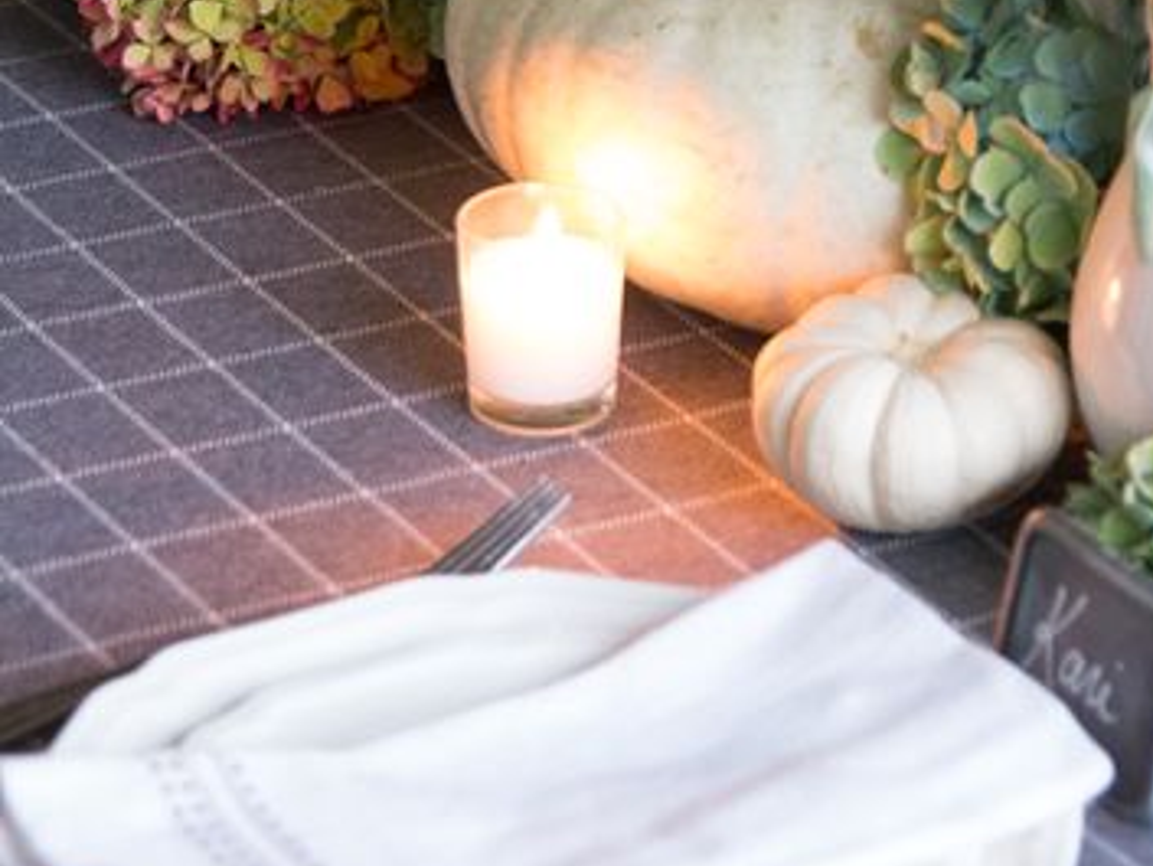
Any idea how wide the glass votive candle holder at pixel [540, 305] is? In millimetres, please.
46 millimetres
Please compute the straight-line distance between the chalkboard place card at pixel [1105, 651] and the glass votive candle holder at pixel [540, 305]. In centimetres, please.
24.8 centimetres
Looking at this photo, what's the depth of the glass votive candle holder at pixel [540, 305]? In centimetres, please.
192.9 centimetres
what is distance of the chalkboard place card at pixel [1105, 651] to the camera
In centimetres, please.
175.7 centimetres
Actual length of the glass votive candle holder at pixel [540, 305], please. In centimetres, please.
7.3 centimetres
